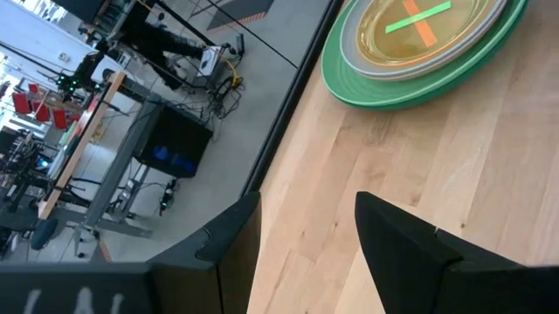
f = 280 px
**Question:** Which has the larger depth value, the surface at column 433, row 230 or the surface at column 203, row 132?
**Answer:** The surface at column 203, row 132, it's more distant.

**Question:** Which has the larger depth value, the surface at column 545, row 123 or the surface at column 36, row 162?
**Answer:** The surface at column 36, row 162, it's more distant.

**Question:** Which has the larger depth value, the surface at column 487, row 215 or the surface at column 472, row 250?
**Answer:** The surface at column 487, row 215, it's more distant.

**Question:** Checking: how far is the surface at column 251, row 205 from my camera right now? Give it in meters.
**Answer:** It's about 0.092 m away.

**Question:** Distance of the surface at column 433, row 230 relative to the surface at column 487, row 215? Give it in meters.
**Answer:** About 0.239 m.

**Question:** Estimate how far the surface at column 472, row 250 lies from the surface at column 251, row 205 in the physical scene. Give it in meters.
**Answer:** They're about 0.060 m apart.

